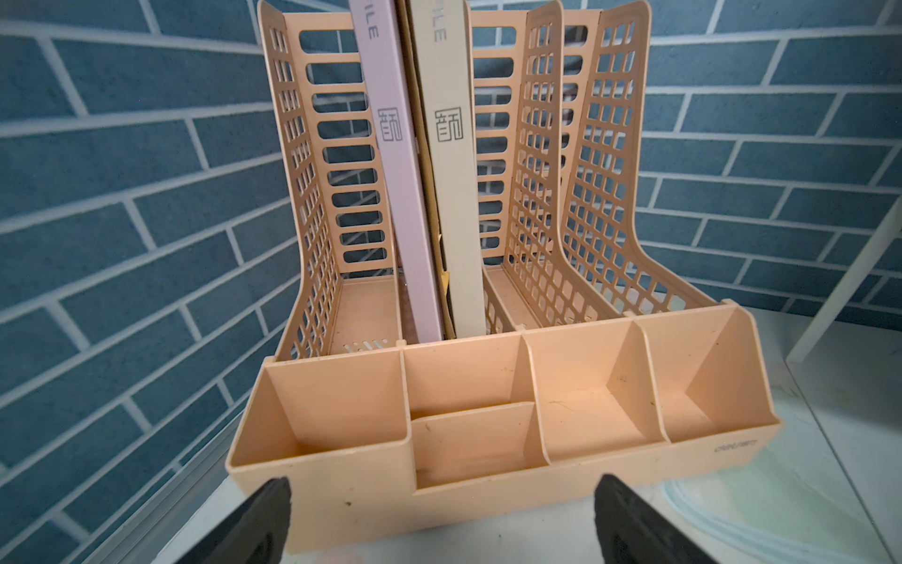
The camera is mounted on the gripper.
**Question:** Tell me how far the end effector's fingertips are from the colourful book near x=374, y=18.
**Answer:** 15.7 centimetres

